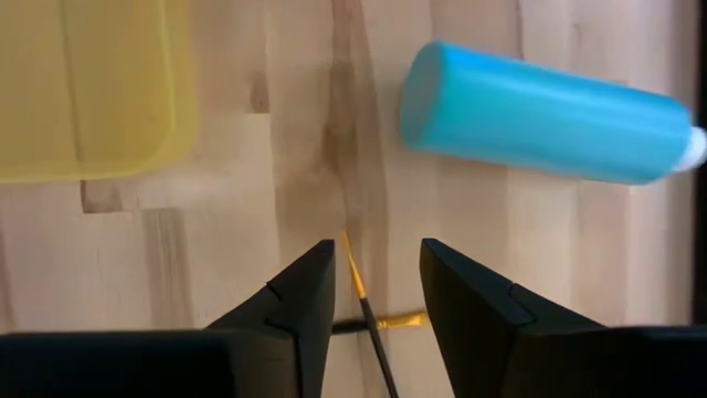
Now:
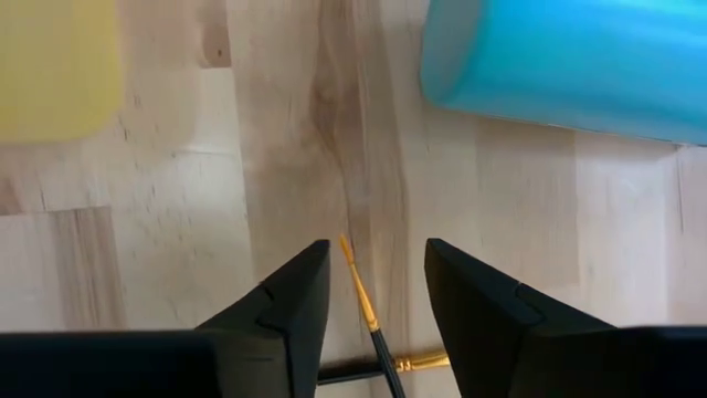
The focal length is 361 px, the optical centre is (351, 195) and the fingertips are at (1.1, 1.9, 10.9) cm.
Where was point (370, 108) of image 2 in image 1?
[364, 144]
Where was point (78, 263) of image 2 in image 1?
[160, 246]
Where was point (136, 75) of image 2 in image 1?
[203, 118]
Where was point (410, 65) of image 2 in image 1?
[392, 114]
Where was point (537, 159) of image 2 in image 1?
[480, 183]
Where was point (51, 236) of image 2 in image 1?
[143, 226]
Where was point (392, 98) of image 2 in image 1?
[379, 137]
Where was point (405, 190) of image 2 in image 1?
[387, 201]
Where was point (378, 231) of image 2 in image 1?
[367, 228]
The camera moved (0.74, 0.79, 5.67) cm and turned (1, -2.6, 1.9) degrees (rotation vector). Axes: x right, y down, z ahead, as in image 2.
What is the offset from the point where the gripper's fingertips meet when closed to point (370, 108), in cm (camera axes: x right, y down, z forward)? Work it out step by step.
Same point in image 1: (364, 144)
Lens distortion: small
With the camera's turn undone = (364, 144) rotated by (-1, 2.6, -1.9) degrees = (379, 150)
Shift in y = 150 - 108 = 42 px
Pixels from centre = 150 - 195 = -45 px
Depth = (focal length * move down - pixels from centre * move ahead) / shift = (361 * 0.79 - (-45) * 5.67) / 42 = (285.19 - (-255.15)) / 42 = 540.34 / 42 = 12.9 cm
Right of the camera = (x - centre x) * depth / focal length = (370 - 351) * 12.9 / 361 = 0.7 cm
Down from the camera = (y - centre y) * depth / focal length = (108 - 195) * 12.9 / 361 = -3.1 cm
From the fingertips = (right, down, depth) - fingertips = (0.7, -3.1, 12.9) - (1.1, 1.9, 10.9) = (-0.4, -5.0, 2.0) cm
Would closing now pinch that exact spot? no
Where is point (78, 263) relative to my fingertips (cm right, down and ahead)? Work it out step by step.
Same point in image 1: (160, 246)
Lens distortion: small
With the camera's turn undone = (160, 246) rotated by (-1, 2.6, -1.9) degrees = (182, 257)
Shift in x = 182 - 78 = 104 px
Pixels from centre = 182 - 351 = -169 px
Depth = (focal length * move right - pixels from centre * move ahead) / shift = (361 * 0.74 - (-169) * 5.67) / 104 = (267.14 - (-958.23)) / 104 = 1225.37 / 104 = 11.8 cm
Right of the camera = (x - centre x) * depth / focal length = (78 - 351) * 11.8 / 361 = -8.9 cm
Down from the camera = (y - centre y) * depth / focal length = (263 - 195) * 11.8 / 361 = 2.2 cm
From the fingertips = (right, down, depth) - fingertips = (-8.9, 2.2, 11.8) - (1.1, 1.9, 10.9) = (-10.0, 0.3, 0.9) cm
Would closing now pinch that exact spot? no
